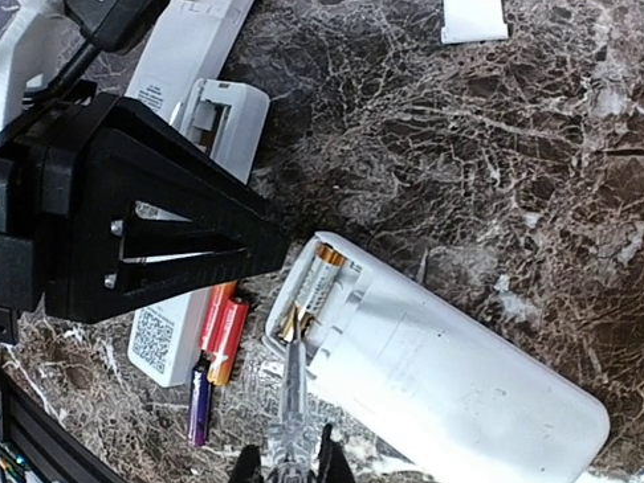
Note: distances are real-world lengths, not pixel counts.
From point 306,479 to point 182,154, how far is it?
11.1cm

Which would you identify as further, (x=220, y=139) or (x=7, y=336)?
(x=220, y=139)

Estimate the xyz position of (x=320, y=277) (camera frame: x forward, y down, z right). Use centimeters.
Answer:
(17.4, 1.4, -0.1)

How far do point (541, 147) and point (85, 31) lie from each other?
0.499 ft

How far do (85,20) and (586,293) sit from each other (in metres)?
0.178

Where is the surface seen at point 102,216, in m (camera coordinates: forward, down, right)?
(0.130, -0.008, -0.068)

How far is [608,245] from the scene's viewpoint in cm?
13.4

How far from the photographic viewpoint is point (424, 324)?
14.7 cm

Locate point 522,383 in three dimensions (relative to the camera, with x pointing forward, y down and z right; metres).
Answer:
(0.130, 0.045, 0.064)

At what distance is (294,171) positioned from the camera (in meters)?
0.196

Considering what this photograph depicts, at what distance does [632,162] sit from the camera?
13.0 centimetres

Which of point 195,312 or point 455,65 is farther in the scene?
point 195,312

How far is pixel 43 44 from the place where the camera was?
0.359ft

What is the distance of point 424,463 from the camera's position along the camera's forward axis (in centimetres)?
14.3

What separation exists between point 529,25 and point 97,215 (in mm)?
168

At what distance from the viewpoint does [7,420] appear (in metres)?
0.340

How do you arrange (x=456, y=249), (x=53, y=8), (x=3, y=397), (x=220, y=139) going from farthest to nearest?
(x=3, y=397), (x=220, y=139), (x=456, y=249), (x=53, y=8)

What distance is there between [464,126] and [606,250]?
0.225 ft

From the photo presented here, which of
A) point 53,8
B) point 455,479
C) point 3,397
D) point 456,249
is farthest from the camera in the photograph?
point 3,397

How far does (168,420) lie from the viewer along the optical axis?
0.230 metres

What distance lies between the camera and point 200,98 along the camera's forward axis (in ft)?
0.661

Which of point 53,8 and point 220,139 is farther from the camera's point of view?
point 220,139

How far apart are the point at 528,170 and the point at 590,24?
6.3 centimetres
